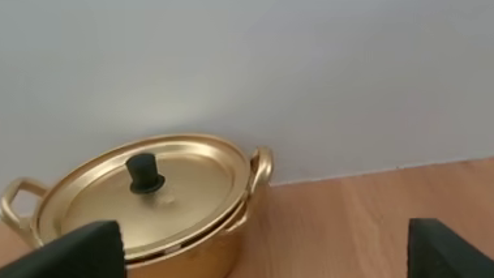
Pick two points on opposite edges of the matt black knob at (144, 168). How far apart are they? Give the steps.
Real size ≈ 3.1 cm
Edge pixels: (141, 153), (149, 193)
Apparent size = sqrt((149 - 141)^2 + (193 - 153)^2) = 41 px
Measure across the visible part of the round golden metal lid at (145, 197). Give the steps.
Real size ≈ 16.0 cm
Edge pixels: (39, 235), (248, 161)
Apparent size = sqrt((248 - 39)^2 + (235 - 161)^2) = 222 px
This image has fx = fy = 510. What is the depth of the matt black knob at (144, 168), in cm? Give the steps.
Depth = focal length * real size / apparent size = 510 * 3.1 / 41 = 38.6 cm
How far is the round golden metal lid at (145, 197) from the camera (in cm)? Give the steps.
Depth = focal length * real size / apparent size = 510 * 16.0 / 222 = 36.8 cm
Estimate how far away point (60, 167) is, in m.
0.50
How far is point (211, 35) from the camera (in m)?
0.45
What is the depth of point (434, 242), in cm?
10.0
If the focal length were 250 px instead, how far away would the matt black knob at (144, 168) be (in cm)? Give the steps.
Depth = focal length * real size / apparent size = 250 * 3.1 / 41 = 18.9 cm
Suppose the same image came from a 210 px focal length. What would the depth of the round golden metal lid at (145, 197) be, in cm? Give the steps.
Depth = focal length * real size / apparent size = 210 * 16.0 / 222 = 15.1 cm
